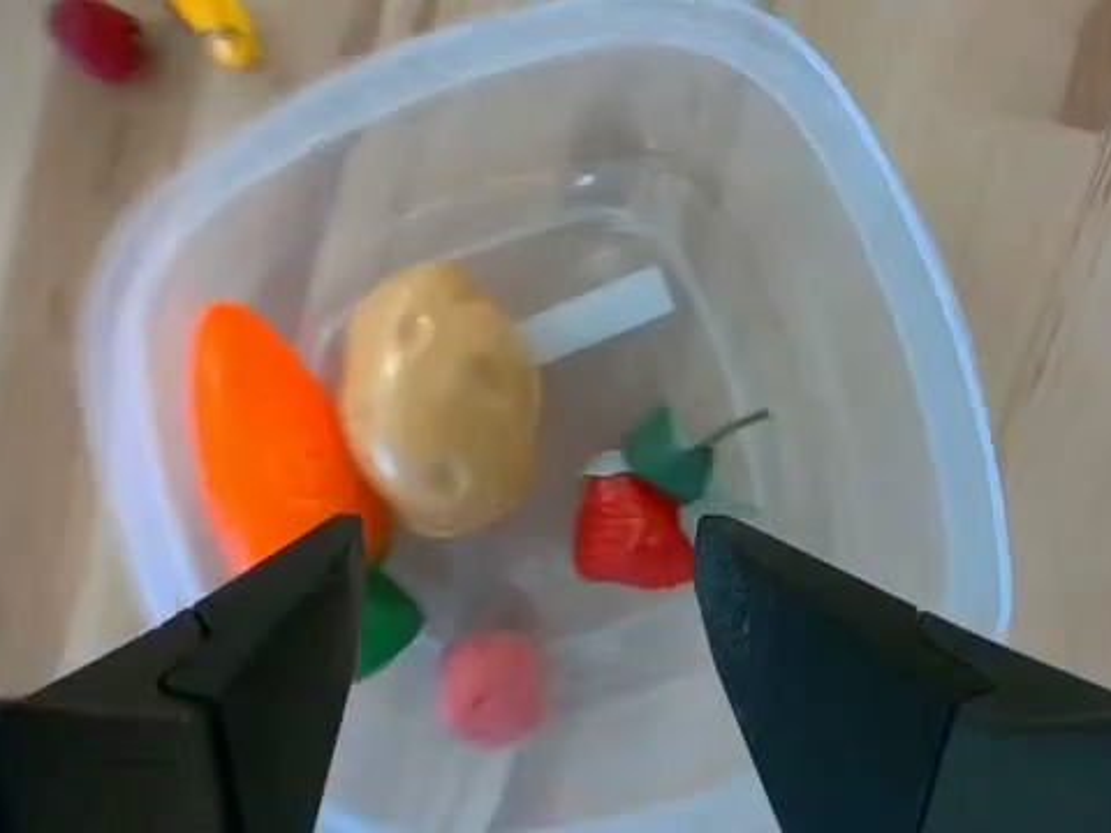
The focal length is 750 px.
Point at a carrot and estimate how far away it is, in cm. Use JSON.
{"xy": [278, 475], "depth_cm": 16.2}
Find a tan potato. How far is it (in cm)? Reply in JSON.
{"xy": [438, 403], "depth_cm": 15.3}
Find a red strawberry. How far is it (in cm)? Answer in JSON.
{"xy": [635, 547], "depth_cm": 16.1}
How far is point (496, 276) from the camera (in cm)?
19.2
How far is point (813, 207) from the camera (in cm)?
18.0
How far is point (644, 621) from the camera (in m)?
0.194
